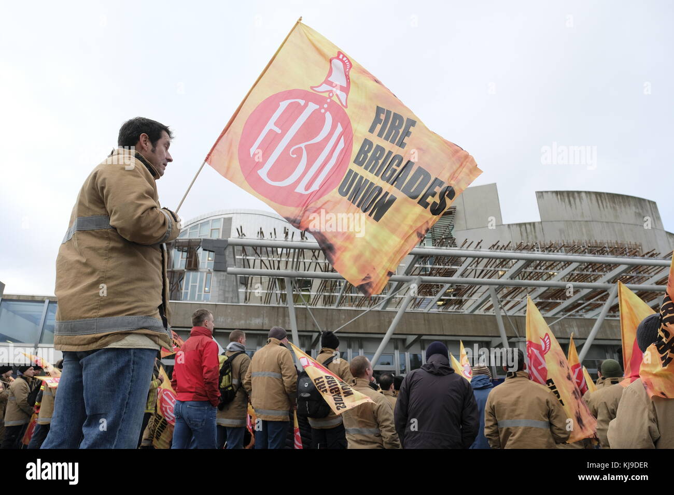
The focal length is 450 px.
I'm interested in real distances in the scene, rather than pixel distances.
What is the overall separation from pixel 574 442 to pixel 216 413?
15.2 ft

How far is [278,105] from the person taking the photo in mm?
5566

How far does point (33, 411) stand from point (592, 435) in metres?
10.6

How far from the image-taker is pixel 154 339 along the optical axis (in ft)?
7.31

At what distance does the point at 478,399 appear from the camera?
243 inches

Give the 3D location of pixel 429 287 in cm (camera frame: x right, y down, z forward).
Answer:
(323, 140, 1588)

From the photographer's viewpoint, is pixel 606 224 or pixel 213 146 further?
pixel 606 224

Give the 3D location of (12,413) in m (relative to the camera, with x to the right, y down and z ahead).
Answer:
(-6.92, 3.56, 9.70)

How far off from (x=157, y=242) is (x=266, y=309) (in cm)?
1371

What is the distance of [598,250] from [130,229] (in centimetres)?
1680

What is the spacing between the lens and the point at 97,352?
2.10m

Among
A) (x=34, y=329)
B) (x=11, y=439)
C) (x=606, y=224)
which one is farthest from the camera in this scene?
(x=606, y=224)

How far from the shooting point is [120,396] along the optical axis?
6.75ft

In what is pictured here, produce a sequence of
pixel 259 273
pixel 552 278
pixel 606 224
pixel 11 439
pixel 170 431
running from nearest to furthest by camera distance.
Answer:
pixel 170 431 < pixel 11 439 < pixel 259 273 < pixel 552 278 < pixel 606 224

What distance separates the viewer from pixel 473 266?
14336 millimetres

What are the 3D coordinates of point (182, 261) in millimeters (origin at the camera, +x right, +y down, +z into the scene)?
(-7688, 685, 22672)

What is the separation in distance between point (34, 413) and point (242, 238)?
6.02 m

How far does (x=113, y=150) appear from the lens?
8.64 ft

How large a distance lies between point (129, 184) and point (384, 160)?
3678 mm

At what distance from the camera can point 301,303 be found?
15930 mm

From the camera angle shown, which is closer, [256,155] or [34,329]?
[256,155]

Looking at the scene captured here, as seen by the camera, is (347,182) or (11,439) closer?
(347,182)

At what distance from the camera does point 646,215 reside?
85.1 ft
